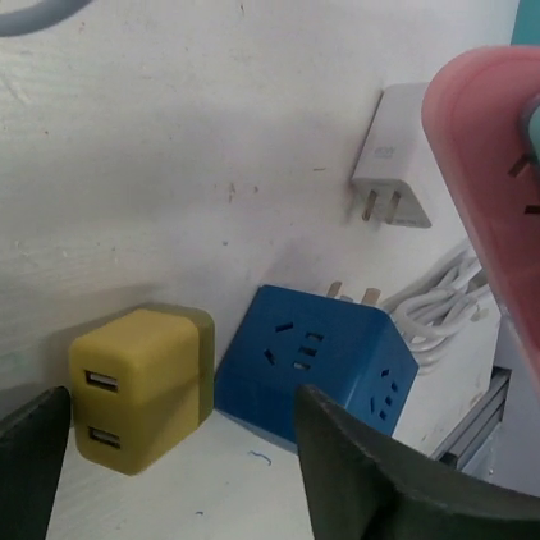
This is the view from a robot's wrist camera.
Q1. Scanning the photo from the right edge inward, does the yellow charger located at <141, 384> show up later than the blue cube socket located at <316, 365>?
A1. yes

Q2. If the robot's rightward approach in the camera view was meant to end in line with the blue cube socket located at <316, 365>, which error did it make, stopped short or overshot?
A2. stopped short

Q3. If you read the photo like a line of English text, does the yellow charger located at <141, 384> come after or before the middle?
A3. before

